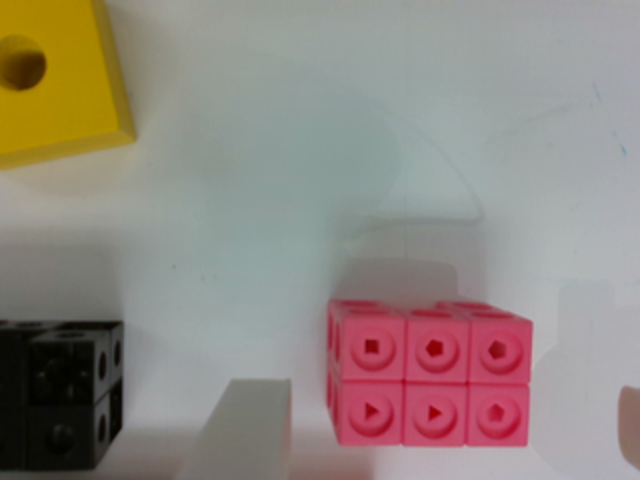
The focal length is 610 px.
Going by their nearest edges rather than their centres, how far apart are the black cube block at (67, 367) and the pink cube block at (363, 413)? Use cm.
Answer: About 6.9 cm
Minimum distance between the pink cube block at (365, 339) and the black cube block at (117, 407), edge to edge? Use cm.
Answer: About 7.1 cm
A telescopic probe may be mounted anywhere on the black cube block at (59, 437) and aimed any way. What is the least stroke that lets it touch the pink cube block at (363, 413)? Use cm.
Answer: About 6.9 cm
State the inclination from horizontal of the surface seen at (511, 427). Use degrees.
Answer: About 18°
